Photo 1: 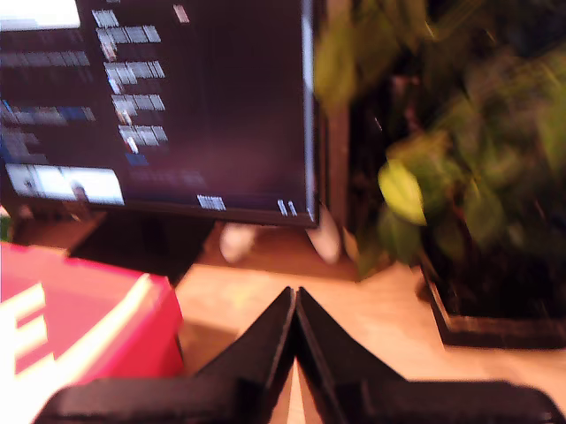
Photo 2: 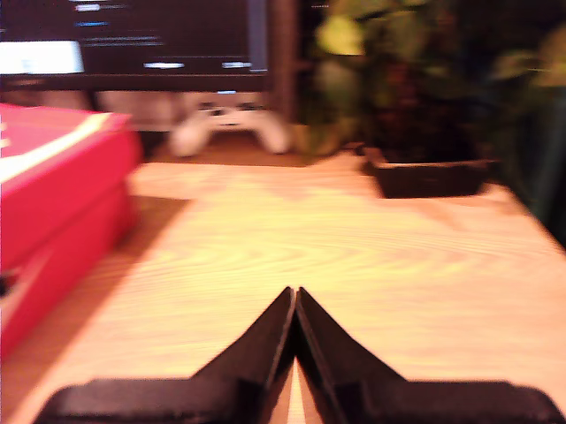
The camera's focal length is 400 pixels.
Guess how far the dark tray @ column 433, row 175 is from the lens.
It's roughly 16.9 inches from the lens.
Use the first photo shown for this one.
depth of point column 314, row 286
Approximately 19.5 inches.
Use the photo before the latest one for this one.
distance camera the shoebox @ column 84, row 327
I'd estimate 12.3 inches.
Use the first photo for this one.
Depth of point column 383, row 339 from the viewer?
Around 16.6 inches.
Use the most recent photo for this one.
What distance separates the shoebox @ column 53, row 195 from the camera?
Looks like 11.5 inches.
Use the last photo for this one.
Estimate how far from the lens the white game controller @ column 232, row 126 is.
It's roughly 22.7 inches from the lens.
